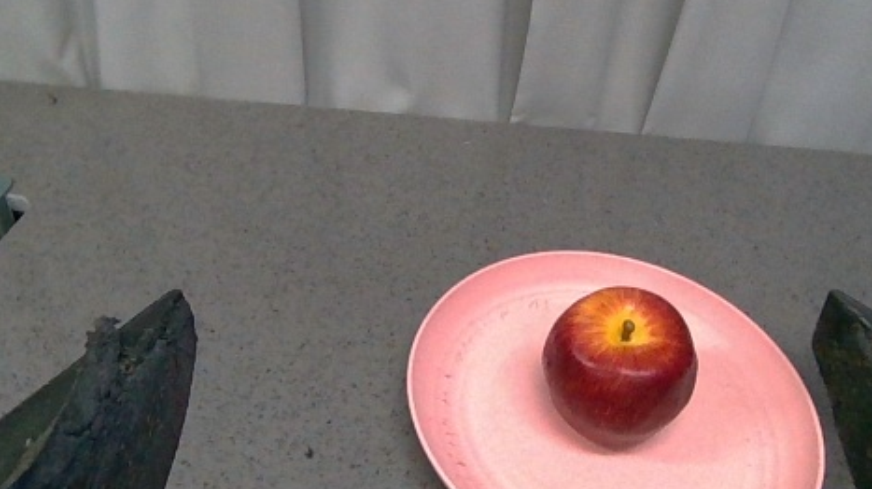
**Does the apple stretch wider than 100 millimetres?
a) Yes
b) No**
b)

